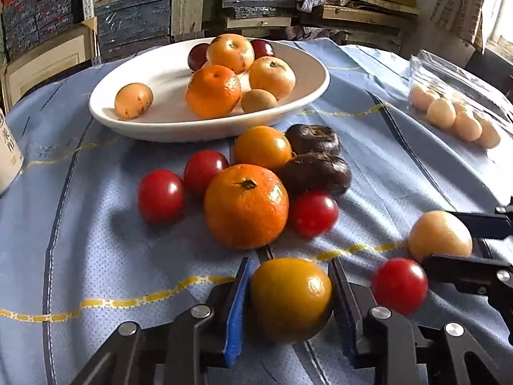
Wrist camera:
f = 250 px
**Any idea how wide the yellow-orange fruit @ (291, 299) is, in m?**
About 0.034 m, judging by the image.

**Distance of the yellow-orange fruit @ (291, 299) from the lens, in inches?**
Estimated at 3.6 in.

